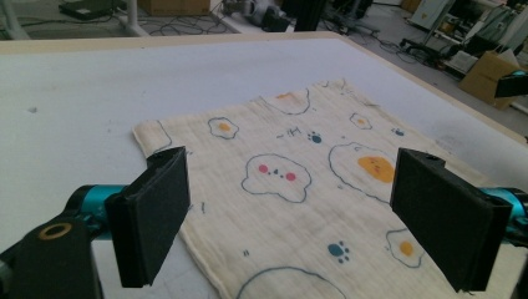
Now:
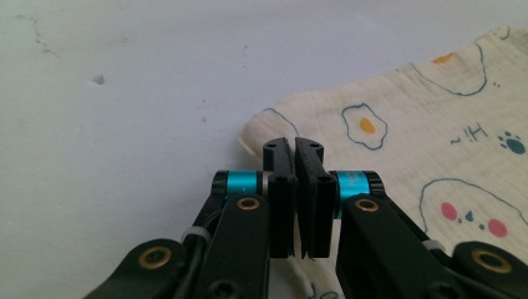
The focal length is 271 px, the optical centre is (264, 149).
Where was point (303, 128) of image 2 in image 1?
[177, 131]
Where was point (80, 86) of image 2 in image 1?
[18, 113]
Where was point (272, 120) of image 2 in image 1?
[156, 127]
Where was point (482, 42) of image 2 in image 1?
[310, 88]
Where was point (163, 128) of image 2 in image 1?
[80, 134]
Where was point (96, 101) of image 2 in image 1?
[30, 121]
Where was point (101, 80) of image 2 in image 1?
[34, 110]
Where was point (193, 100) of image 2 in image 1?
[103, 119]
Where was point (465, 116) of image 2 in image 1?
[289, 124]
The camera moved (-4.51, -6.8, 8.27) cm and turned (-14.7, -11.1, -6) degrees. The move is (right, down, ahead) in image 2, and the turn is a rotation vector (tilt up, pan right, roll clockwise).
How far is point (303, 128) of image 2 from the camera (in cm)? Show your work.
Match in image 1: (177, 131)
Lens distortion: small
Corrected for the turn = (177, 131) rotated by (14.7, 11.1, 6) degrees = (235, 54)
Shift in y = 54 − 128 = -74 px
Pixels from centre = 54 − 149 = -95 px
Depth = (focal length × move down − pixels from centre × move ahead) ÷ shift = (271 × (-6.8) − (-95) × 8.27) ÷ (-74) = (-1842.8 − (-785.65)) ÷ (-74) = -1057.15 ÷ (-74) = 14.3 cm
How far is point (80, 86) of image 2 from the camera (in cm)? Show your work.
Match in image 1: (18, 113)
Lens distortion: small
Corrected for the turn = (18, 113) rotated by (14.7, 11.1, 6) degrees = (94, 27)
Shift in y = 27 − 86 = -59 px
Pixels from centre = 27 − 149 = -122 px
Depth = (focal length × move down − pixels from centre × move ahead) ÷ shift = (271 × (-6.8) − (-122) × 8.27) ÷ (-59) = (-1842.8 − (-1008.94)) ÷ (-59) = -833.86 ÷ (-59) = 14.1 cm
